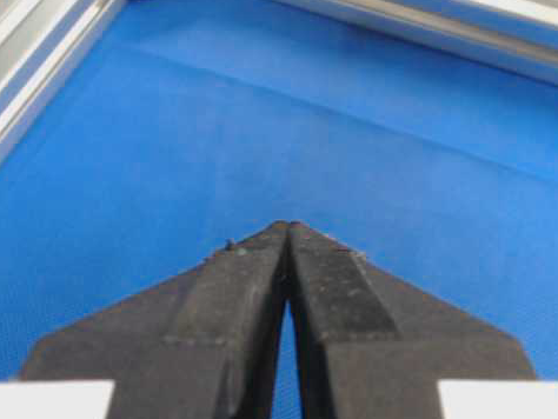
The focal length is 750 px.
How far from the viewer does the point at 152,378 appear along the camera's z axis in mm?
71

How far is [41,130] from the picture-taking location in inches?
10.95

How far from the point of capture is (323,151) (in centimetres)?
28.2

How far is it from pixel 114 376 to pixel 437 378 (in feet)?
0.10

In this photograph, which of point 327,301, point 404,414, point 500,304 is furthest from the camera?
point 500,304

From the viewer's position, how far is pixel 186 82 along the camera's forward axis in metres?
0.30

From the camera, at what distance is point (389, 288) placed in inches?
3.96

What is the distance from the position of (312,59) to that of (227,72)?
36mm

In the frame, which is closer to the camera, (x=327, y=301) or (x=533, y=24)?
(x=327, y=301)

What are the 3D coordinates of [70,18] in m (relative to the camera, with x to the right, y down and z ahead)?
(-0.080, -0.073, 0.285)

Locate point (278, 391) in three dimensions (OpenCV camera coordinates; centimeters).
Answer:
(0.0, 5.4, 22.3)

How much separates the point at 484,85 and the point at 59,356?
0.27m

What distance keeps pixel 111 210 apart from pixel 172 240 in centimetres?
2.5

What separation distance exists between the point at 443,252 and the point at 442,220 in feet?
0.04

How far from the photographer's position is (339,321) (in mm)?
85

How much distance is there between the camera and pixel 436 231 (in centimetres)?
26.3

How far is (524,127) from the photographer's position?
296mm

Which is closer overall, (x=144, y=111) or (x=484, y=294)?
(x=484, y=294)

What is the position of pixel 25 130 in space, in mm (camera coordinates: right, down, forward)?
(-93, -29, 276)

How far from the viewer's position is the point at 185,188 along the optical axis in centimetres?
26.7

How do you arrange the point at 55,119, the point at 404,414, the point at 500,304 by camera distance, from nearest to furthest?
the point at 404,414
the point at 500,304
the point at 55,119

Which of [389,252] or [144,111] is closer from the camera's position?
[389,252]

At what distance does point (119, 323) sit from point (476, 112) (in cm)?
24.1
